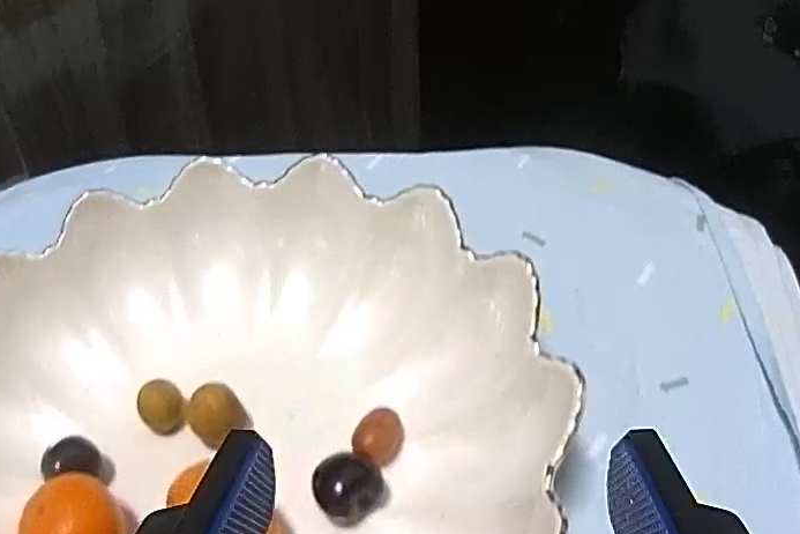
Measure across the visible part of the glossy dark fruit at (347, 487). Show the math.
Actual size ~ 2.7 cm
Edge pixels: (322, 462), (371, 511)
Apparent size = sqrt((371 - 322)**2 + (511 - 462)**2) = 69 px
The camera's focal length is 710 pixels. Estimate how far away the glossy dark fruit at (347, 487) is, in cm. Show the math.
Depth = focal length * actual size / apparent size = 710 * 2.7 / 69 = 27.8 cm
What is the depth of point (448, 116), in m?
0.72
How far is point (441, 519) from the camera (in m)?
0.26
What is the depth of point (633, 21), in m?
0.48
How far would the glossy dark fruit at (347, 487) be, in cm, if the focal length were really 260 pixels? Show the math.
Depth = focal length * actual size / apparent size = 260 * 2.7 / 69 = 10.2 cm
